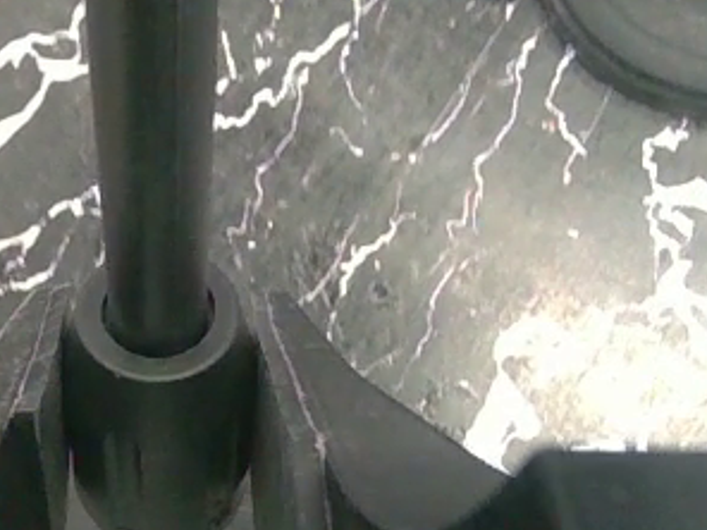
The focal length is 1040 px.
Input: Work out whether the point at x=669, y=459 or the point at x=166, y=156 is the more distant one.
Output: point at x=166, y=156
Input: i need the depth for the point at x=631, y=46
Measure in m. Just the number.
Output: 0.327
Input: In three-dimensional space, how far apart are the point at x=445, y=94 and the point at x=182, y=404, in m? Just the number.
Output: 0.247
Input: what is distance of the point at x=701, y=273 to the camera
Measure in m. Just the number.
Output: 0.330
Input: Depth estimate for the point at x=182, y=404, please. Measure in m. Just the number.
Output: 0.114
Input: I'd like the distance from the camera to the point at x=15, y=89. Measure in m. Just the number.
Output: 0.360
